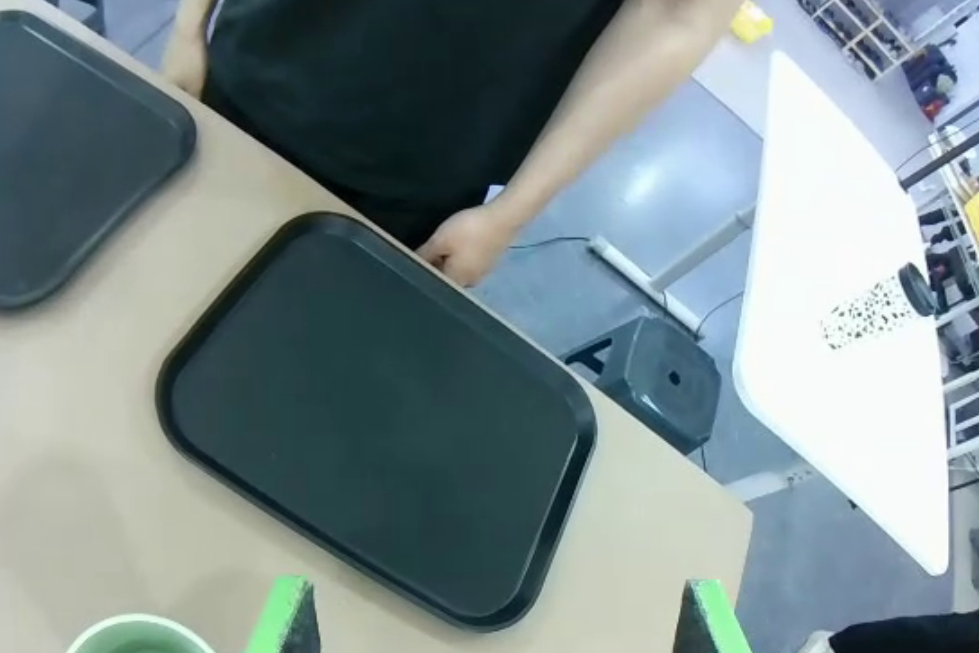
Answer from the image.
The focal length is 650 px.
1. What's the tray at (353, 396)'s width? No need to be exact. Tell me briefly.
Around 14 in, I'd say.
